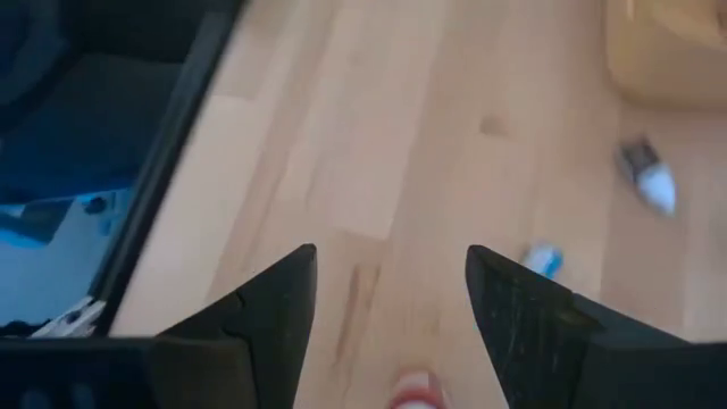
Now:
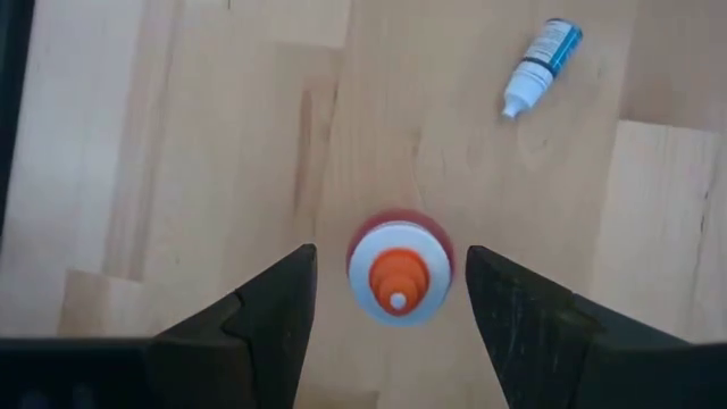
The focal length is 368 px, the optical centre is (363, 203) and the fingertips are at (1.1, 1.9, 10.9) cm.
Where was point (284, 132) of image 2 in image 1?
[336, 297]
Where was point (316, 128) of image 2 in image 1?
[361, 298]
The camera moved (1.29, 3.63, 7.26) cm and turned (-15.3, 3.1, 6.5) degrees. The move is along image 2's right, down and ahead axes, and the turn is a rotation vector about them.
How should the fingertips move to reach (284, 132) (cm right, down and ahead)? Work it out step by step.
In image 1: (336, 297)
Lens distortion: small
With the camera's turn undone = (336, 297) rotated by (15.3, -3.1, -6.5) degrees = (322, 201)
Parallax in y = 201 − 132 = 69 px
Pixels from centre = 201 − 203 = -2 px
Depth = (focal length × move down − pixels from centre × move ahead) / parallax = (368 × 3.63 − (-2) × 7.26) / 69 = (1335.84 − (-14.52)) / 69 = 1350.36 / 69 = 19.6 cm
Right of the camera = (x − centre x) × depth / focal length = (284 − 363) × 19.6 / 368 = -4.2 cm
Down from the camera = (y − centre y) × depth / focal length = (132 − 203) × 19.6 / 368 = -3.8 cm
From the fingertips = (right, down, depth) − fingertips = (-4.2, -3.8, 19.6) − (1.1, 1.9, 10.9) = (-5.3, -5.7, 8.7) cm
Is that point where the fingertips would close? no
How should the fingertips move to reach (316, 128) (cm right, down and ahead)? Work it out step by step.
In image 1: (361, 298)
Lens distortion: small
With the camera's turn undone = (361, 298) rotated by (15.3, -3.1, -6.5) degrees = (346, 199)
Parallax in y = 199 − 128 = 71 px
Pixels from centre = 199 − 203 = -4 px
Depth = (focal length × move down − pixels from centre × move ahead) / parallax = (368 × 3.63 − (-4) × 7.26) / 71 = (1335.84 − (-29.04)) / 71 = 1364.88 / 71 = 19.2 cm
Right of the camera = (x − centre x) × depth / focal length = (316 − 363) × 19.2 / 368 = -2.5 cm
Down from the camera = (y − centre y) × depth / focal length = (128 − 203) × 19.2 / 368 = -3.9 cm
From the fingertips = (right, down, depth) − fingertips = (-2.5, -3.9, 19.2) − (1.1, 1.9, 10.9) = (-3.6, -5.8, 8.3) cm
Is that point where the fingertips would close? no
